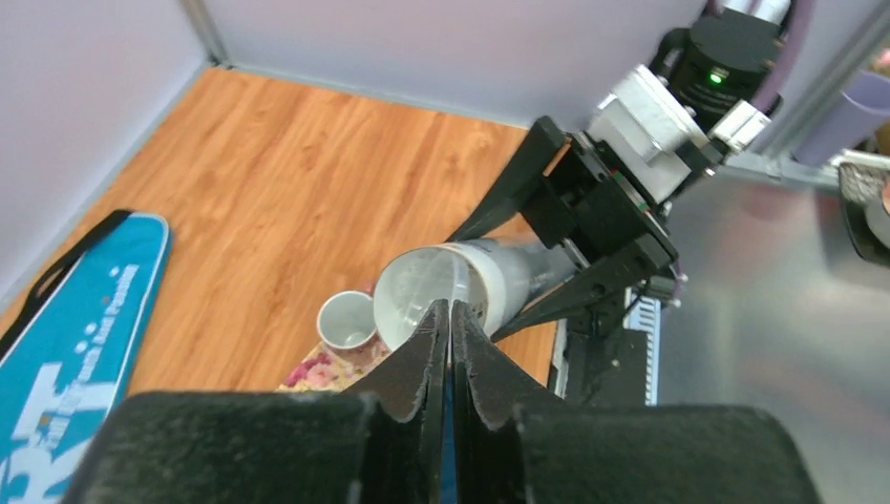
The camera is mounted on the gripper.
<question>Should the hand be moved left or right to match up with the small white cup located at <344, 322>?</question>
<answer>left</answer>
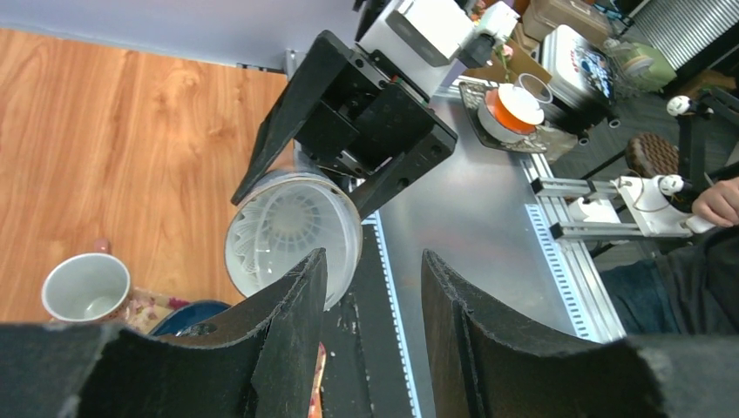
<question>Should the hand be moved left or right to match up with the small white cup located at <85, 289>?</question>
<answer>left</answer>
